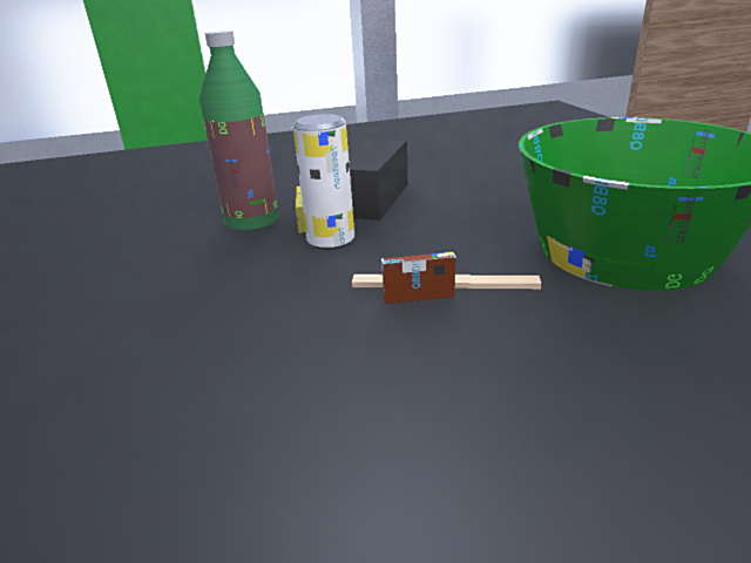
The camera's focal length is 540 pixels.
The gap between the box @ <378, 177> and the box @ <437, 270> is 18.0 centimetres.
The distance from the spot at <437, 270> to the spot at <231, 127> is 28.6 centimetres.
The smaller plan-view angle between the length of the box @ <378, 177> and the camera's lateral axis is 72°.
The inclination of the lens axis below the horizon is 30°.
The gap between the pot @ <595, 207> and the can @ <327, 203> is 16.9 centimetres.
